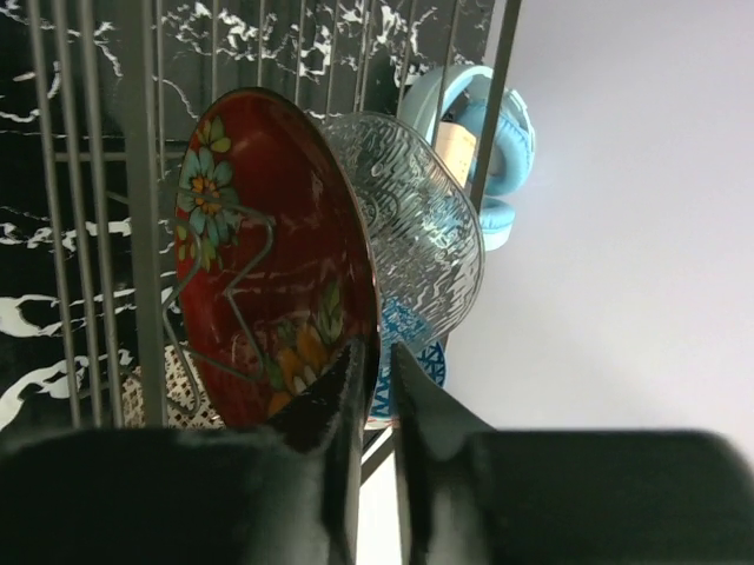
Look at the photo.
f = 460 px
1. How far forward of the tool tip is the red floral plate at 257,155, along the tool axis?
The red floral plate at 257,155 is 3 in ahead.
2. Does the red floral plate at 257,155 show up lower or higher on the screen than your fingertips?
The red floral plate at 257,155 is higher in the photo.
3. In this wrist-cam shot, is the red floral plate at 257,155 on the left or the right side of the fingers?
Left.
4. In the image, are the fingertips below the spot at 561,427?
No.
